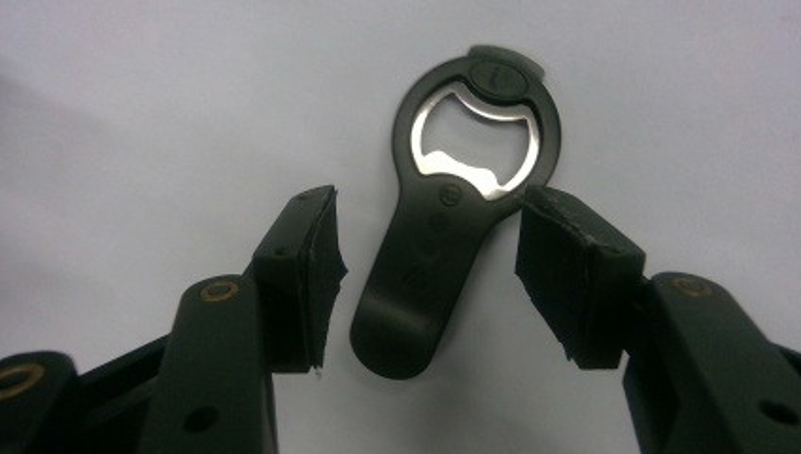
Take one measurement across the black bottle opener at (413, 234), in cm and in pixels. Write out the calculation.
Real span: about 9.3 cm
Endpoints: (351, 332), (527, 59)
Span in the image = sqrt((527 - 351)^2 + (332 - 59)^2) = 325 px
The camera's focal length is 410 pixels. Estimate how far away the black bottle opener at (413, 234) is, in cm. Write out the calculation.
Distance from the camera = focal length * real span / span in the image = 410 * 9.3 / 325 = 11.7 cm
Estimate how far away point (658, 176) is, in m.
0.11
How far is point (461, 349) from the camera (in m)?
0.13
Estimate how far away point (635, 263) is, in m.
0.07
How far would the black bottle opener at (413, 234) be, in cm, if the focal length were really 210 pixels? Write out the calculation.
Distance from the camera = focal length * real span / span in the image = 210 * 9.3 / 325 = 6.0 cm
